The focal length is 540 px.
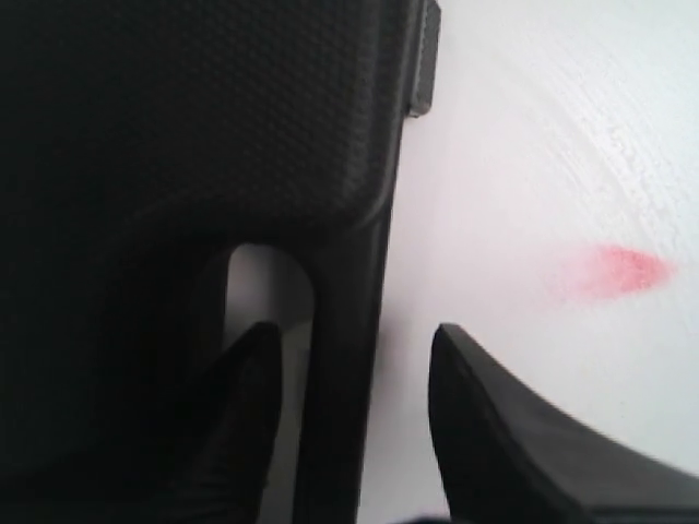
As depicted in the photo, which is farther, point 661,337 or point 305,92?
point 661,337

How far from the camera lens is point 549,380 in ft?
0.493

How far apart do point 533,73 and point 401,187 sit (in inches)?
1.75

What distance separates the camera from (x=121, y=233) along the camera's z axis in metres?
0.093

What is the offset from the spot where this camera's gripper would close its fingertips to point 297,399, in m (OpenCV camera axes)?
(-0.016, 0.011, 0.033)

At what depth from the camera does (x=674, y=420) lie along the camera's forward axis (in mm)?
149

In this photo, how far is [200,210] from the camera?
9.3 cm

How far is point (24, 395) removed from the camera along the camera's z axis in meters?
0.098

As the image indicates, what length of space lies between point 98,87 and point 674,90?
0.134 meters

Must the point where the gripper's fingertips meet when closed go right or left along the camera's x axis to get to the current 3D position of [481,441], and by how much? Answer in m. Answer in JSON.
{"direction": "right", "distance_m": 0.018}

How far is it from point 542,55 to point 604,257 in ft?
0.183

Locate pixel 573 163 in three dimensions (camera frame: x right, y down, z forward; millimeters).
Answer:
(59, -20, 142)

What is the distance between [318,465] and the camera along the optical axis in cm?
11.3

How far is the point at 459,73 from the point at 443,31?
1.1 cm

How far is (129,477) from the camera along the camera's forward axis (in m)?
0.058

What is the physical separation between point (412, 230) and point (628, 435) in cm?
8.3

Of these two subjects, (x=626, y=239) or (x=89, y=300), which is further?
(x=626, y=239)

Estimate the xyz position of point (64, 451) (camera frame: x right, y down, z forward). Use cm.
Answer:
(-5.2, 3.9, 9.9)

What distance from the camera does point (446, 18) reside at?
139mm

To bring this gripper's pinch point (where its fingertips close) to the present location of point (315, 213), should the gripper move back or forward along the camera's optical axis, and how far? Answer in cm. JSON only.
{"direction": "back", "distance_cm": 2.8}

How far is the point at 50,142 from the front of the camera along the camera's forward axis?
0.302 feet

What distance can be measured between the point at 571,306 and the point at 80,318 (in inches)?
4.72

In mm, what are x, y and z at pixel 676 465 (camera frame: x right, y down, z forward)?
(91, 63, 151)

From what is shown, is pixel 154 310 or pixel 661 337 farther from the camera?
pixel 661 337

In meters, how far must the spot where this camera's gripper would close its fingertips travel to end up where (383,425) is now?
0.040
